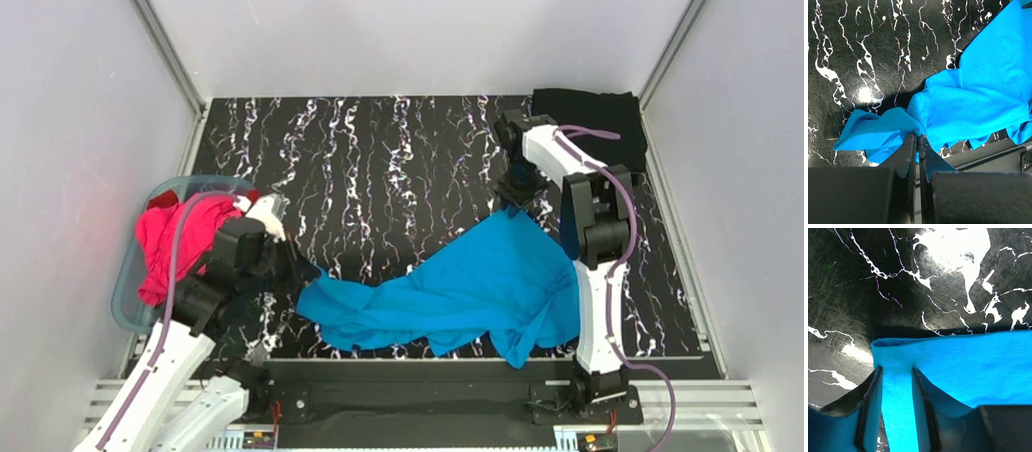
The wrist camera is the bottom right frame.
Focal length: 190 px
**Would you say the shirt @ (x=976, y=365) is left or right of the gripper?**
right

**How far is the shirt @ (x=976, y=365) from me, looking through this camera (centimeters)?**
14.7

